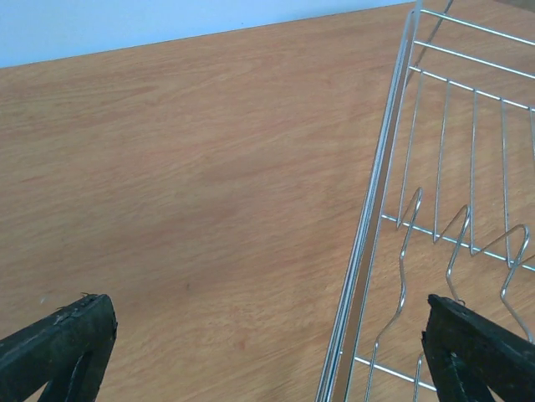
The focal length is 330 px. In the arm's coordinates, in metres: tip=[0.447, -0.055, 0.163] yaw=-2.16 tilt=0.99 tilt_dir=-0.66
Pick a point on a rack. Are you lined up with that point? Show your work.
Rack: pixel (471, 205)
Spot straight below the gripper: (242, 357)
Offset right in the picture ~ 0.206 m
Offset up in the picture ~ 0.131 m
Picture right, in the arm's axes = (cos(yaw), sin(yaw)) = (cos(-2.16), sin(-2.16)) = (-0.556, -0.831)
Picture up, in the arm's axes = (-sin(yaw), cos(yaw)) = (0.831, -0.556)
Move = offset right * picture right + offset up * picture up = 0.206 * (-0.556, -0.831) + 0.131 * (0.831, -0.556) = (-0.006, -0.244) m
Target = tip + move = (0.447, -0.055) + (-0.006, -0.244) = (0.441, -0.299) m
Length of the move = sqrt((-0.006)**2 + (-0.244)**2) = 0.244 m
Lined up (within 0.02 m)? 0.244 >= 0.02, so no
